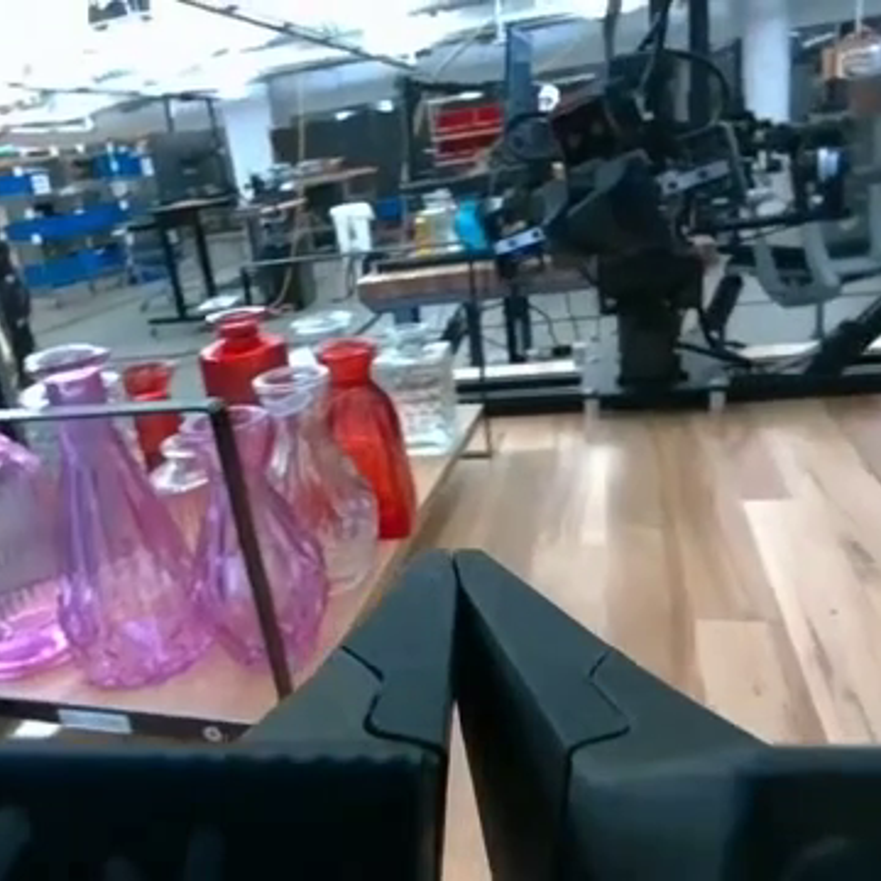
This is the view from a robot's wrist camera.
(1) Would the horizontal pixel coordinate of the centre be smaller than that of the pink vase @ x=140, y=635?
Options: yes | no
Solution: no
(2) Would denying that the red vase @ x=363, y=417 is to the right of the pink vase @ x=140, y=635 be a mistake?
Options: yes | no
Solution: yes
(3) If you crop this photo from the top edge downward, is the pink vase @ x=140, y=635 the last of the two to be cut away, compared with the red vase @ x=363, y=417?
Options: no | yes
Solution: yes
